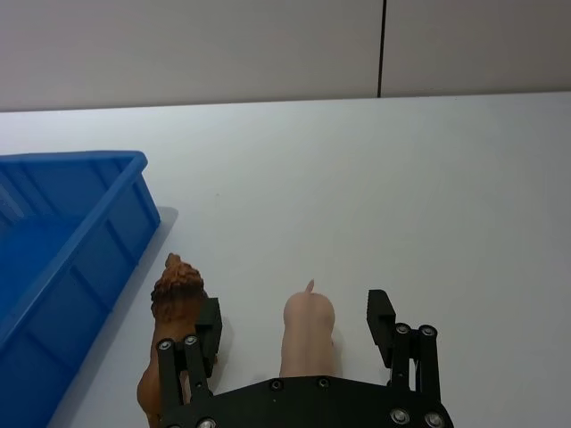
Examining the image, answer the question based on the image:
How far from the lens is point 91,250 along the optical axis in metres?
0.242

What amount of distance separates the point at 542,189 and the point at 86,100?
0.642 metres

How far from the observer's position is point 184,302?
0.644 ft

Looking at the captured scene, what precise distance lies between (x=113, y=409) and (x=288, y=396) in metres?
0.164

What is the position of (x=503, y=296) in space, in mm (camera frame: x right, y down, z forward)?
(155, 58, 245)

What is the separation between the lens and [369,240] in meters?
0.299

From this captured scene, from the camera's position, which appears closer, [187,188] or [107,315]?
[107,315]

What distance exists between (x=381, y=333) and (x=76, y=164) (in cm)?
29.7

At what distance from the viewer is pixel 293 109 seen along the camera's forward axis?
491mm

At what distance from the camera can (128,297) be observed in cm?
27.9

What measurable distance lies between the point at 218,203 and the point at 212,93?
25.2 centimetres

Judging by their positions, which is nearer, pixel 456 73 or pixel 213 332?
pixel 213 332

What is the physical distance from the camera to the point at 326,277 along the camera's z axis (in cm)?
27.5

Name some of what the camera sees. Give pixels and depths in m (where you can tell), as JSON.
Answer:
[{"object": "pig", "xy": [309, 334]}, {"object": "brown animal", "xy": [177, 298], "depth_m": 0.196}]

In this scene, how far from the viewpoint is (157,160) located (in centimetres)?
43.3

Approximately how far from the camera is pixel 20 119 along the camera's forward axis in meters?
0.575

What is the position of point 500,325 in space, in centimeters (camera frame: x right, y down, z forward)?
(14.4, 7.3, 23.1)
